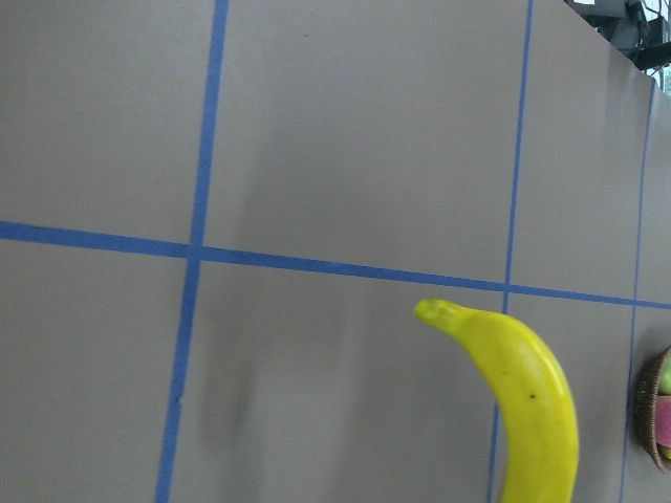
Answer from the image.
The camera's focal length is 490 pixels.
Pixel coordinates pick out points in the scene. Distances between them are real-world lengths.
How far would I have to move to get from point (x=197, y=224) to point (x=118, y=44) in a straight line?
About 12.4 cm.
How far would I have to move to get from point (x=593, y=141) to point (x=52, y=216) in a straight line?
About 67.9 cm.
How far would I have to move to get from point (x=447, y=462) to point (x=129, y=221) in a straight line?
About 42.7 cm.
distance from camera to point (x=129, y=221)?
About 31.5 cm.
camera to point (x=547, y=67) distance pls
About 60.8 cm.
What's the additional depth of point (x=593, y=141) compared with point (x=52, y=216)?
About 40.0 cm.
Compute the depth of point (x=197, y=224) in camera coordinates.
About 34.5 cm.
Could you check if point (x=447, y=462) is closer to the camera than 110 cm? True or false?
True.
